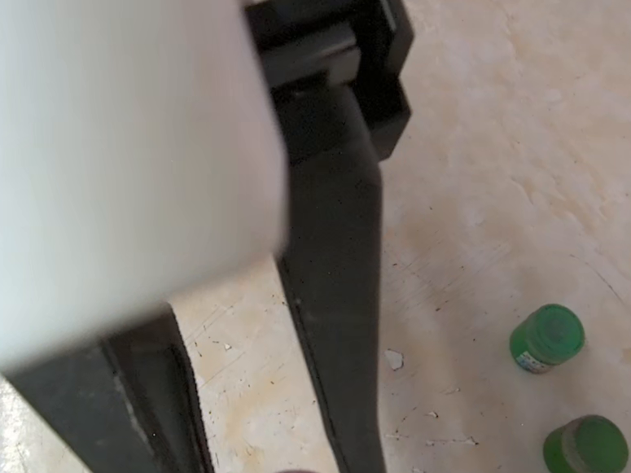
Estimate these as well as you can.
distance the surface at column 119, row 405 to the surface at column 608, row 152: 47.4 centimetres
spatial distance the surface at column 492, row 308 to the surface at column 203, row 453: 29.7 centimetres
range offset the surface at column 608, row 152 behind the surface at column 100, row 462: 37.7 centimetres
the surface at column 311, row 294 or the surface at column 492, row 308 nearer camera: the surface at column 311, row 294
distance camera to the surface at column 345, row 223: 9.2 centimetres
